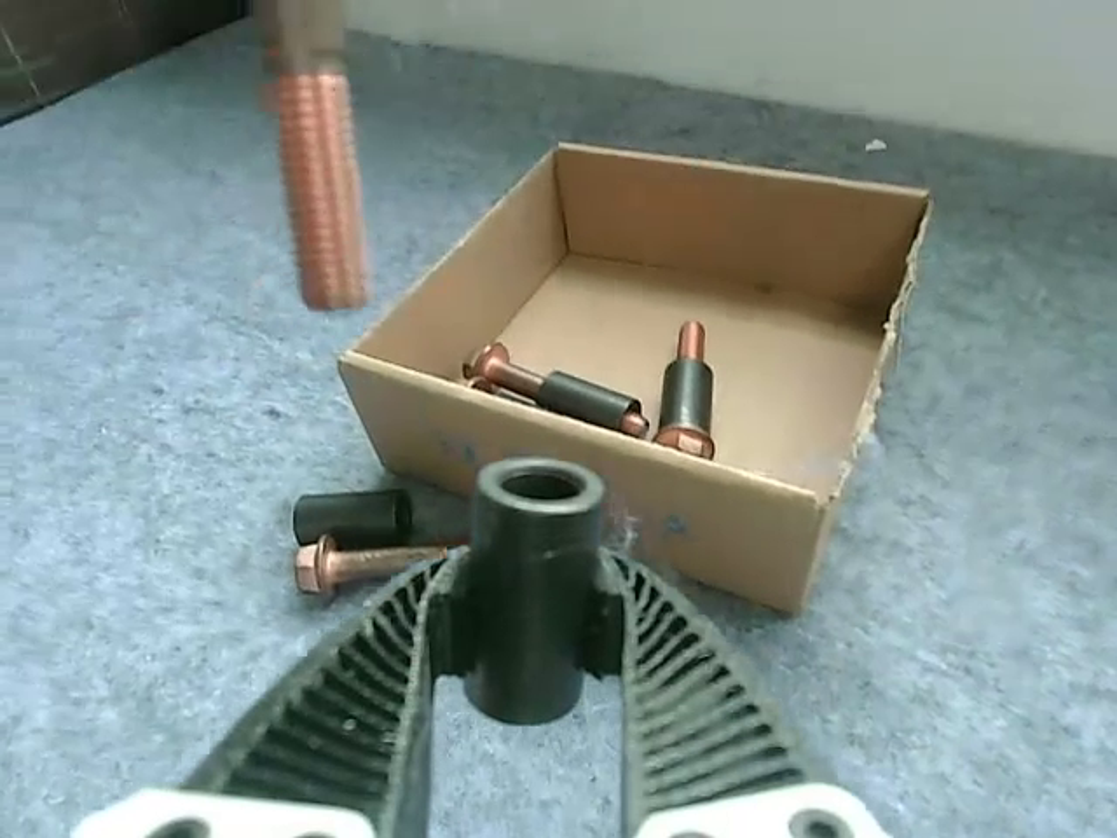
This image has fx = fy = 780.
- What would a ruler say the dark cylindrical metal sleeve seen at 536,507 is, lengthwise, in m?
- Approx. 0.039 m.
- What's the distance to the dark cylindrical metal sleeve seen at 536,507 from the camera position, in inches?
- Approx. 4.2 in.
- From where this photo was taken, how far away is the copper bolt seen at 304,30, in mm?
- Approx. 96 mm.
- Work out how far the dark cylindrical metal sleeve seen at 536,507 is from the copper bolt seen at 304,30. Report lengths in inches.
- Approx. 2.6 in.
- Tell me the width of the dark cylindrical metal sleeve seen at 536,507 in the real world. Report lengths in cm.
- Approx. 1.8 cm.
